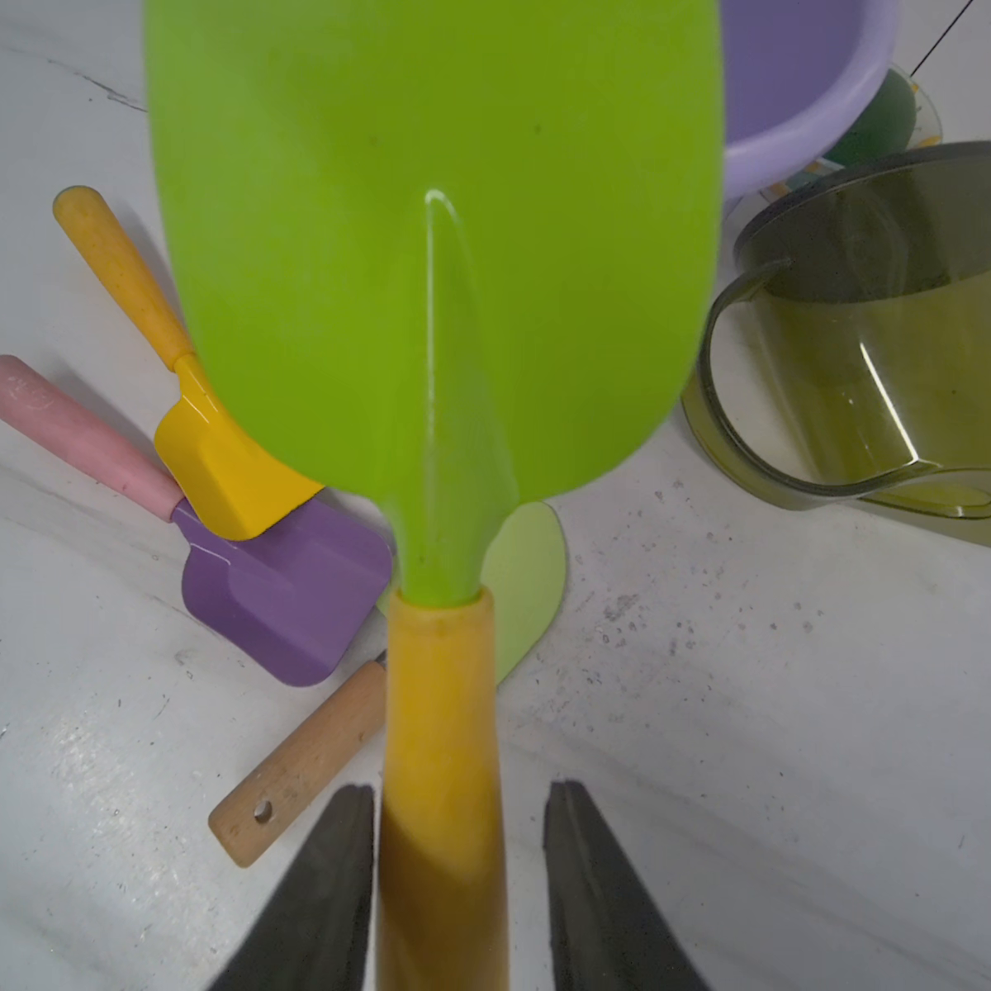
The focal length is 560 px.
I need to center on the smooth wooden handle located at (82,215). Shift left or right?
Left, that's it.
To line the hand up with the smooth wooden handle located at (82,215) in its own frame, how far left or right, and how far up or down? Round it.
Move 19 centimeters left and 8 centimeters up.
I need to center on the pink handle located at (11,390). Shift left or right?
Left, that's it.
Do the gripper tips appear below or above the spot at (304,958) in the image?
In the image, the gripper tips are above the spot at (304,958).
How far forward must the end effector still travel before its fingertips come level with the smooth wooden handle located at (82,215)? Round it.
25 centimeters or so.
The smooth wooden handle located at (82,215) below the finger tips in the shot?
No.
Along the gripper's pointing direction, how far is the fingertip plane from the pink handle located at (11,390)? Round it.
18 centimeters in the pointing direction.
